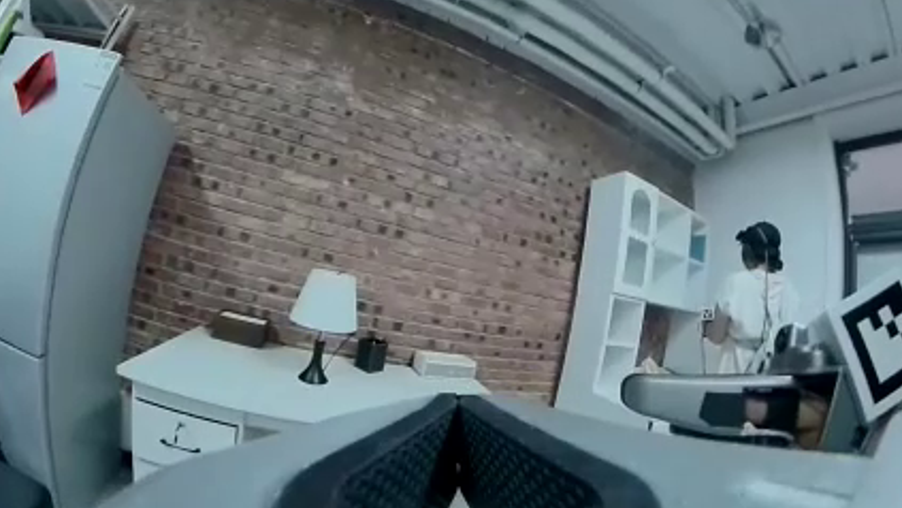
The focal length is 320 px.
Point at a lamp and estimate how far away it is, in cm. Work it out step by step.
Position in the image: (325, 304)
Edge pixels: (301, 326), (357, 326)
Size in pixels = 357 − 301 = 56 px
Physical size ≈ 16.9 cm
Depth = focal length × physical size ÷ size in pixels = 320 × 16.9 ÷ 56 = 96.6 cm
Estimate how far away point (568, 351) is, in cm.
166.5
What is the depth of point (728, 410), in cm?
12.2
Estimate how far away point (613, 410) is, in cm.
129.9
